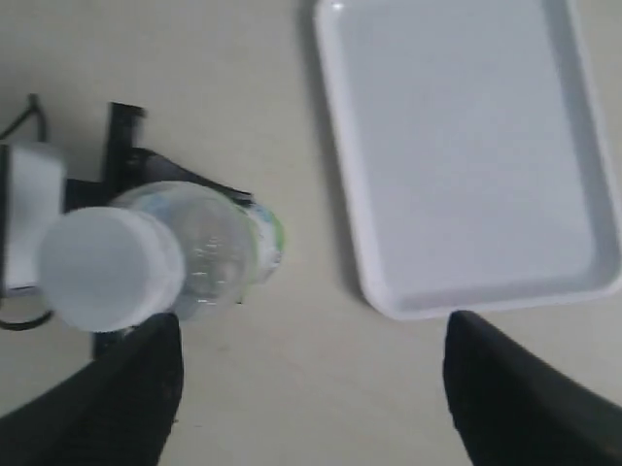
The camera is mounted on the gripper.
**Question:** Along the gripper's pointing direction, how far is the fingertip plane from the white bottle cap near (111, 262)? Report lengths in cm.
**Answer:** ~3.1 centimetres

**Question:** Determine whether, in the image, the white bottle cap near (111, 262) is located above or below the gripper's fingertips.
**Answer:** Above

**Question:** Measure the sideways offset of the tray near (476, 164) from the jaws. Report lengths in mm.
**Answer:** Right 130 millimetres

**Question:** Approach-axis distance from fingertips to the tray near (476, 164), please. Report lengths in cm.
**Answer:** ~25.7 centimetres

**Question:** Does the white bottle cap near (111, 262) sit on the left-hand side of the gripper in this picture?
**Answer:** Yes

